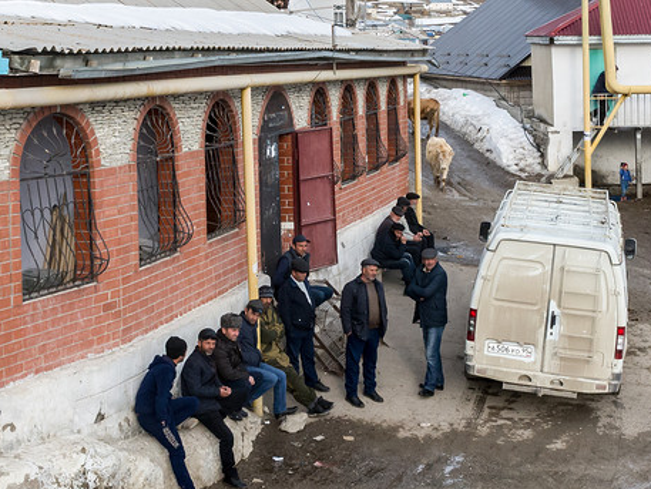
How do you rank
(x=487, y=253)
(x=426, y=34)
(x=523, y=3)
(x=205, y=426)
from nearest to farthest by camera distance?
(x=205, y=426) < (x=487, y=253) < (x=523, y=3) < (x=426, y=34)

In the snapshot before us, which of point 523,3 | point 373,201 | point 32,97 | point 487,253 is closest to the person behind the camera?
point 32,97

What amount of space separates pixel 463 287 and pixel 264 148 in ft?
18.4

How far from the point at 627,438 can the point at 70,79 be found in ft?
23.7

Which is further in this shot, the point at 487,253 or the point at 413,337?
the point at 413,337

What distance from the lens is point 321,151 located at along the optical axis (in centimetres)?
1583

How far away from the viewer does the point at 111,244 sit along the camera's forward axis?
34.8 ft

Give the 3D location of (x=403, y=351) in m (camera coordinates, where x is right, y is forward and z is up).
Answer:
(1.03, 15.15, -1.40)

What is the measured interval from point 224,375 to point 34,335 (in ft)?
6.77

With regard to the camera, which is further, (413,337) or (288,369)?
(413,337)

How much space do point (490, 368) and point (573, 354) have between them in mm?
921

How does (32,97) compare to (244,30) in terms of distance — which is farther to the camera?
(244,30)

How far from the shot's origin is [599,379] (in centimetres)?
1267

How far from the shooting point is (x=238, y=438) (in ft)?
37.8

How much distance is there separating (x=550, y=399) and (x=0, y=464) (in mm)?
7147

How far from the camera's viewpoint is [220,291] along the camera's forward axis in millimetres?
13071

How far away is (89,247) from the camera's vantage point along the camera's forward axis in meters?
10.4

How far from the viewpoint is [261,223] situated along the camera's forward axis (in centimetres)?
1442

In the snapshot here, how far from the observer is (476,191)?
29.3m

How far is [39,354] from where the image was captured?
9592mm

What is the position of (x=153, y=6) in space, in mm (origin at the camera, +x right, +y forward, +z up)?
(-2232, 14551, 3079)

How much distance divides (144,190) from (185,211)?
50 cm

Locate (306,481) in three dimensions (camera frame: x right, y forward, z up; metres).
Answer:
(-0.18, 11.16, -2.28)
